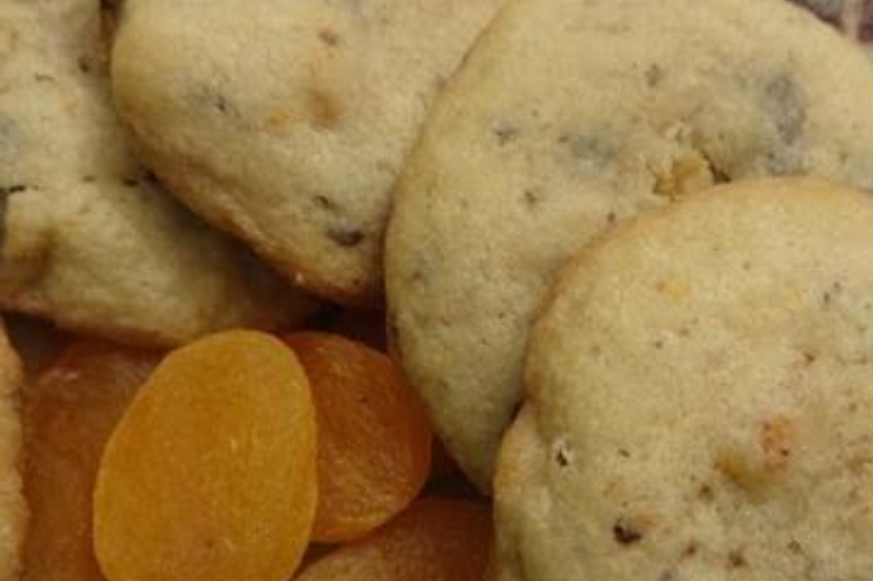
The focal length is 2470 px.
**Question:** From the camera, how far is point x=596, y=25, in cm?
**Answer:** 27 centimetres

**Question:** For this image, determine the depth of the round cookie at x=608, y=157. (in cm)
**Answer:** 27 centimetres

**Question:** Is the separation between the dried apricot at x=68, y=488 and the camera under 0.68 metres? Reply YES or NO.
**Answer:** YES

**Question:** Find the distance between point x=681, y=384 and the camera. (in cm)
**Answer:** 25 centimetres

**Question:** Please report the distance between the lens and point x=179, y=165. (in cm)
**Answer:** 27 centimetres

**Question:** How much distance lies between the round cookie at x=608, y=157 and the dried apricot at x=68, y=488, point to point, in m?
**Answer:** 0.07 metres

